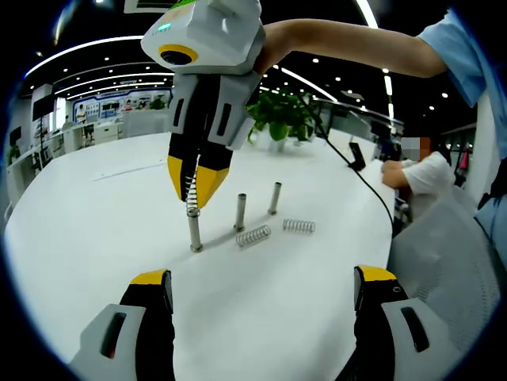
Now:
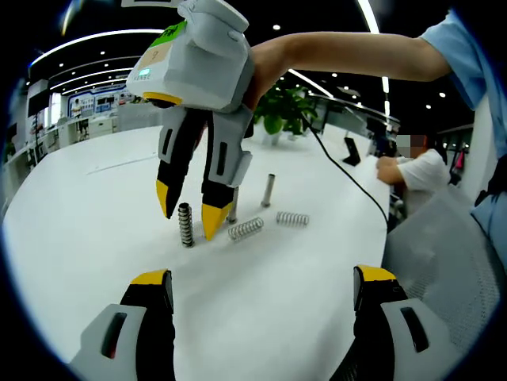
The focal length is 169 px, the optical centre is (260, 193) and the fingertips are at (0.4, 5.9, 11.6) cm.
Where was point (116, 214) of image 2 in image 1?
[123, 220]
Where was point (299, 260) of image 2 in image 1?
[305, 267]
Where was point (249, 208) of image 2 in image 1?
[256, 216]
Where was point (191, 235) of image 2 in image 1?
[198, 240]
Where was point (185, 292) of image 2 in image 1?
[189, 297]
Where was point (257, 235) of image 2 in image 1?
[264, 242]
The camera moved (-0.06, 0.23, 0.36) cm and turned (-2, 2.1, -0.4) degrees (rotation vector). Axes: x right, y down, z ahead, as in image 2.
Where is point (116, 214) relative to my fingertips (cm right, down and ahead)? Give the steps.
Same point in image 1: (123, 220)
Lens distortion: too large to triangulate
Estimated depth ≈ 19.7 cm
Right of the camera ≈ -23.3 cm
Down from the camera ≈ 3.5 cm
Offset = (right, down, depth) - fingertips = (-23.3, 3.5, 19.7) - (0.4, 5.9, 11.6) = (-23.7, -2.4, 8.1) cm
Would the fingertips close on that exact spot? no
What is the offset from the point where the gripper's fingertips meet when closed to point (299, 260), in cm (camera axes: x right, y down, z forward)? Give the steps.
Same point in image 1: (305, 267)
Lens distortion: small
Corrected for the turn = (305, 267) rotated by (2, -2.1, 0.4) degrees = (297, 260)
Parallax in x = 297 - 299 = -2 px, too small to triangulate
Estimated depth ≈ 20.3 cm
Right of the camera ≈ 5.1 cm
Down from the camera ≈ 8.8 cm
Offset = (right, down, depth) - fingertips = (5.1, 8.8, 20.3) - (0.4, 5.9, 11.6) = (4.7, 2.9, 8.7) cm
Would the fingertips close on that exact spot? no
